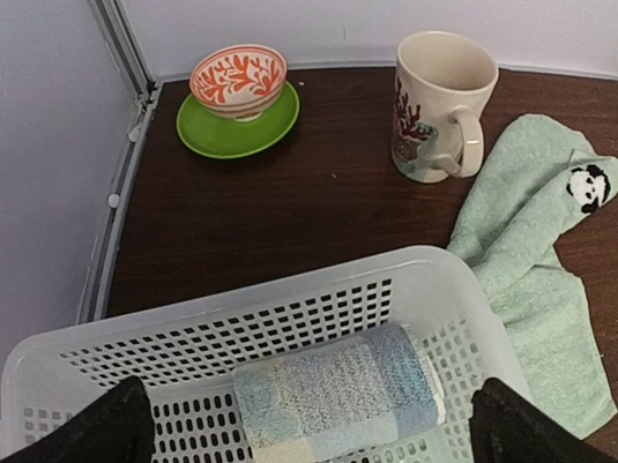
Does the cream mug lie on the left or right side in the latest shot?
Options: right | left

right

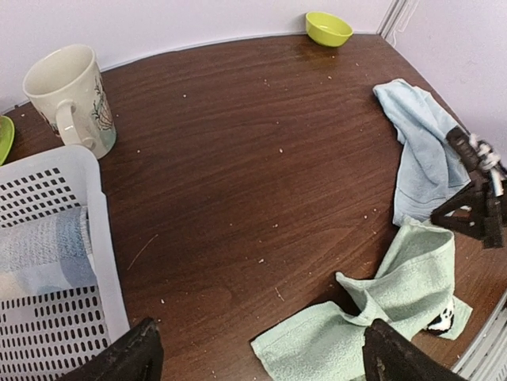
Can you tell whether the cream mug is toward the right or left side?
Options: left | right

left

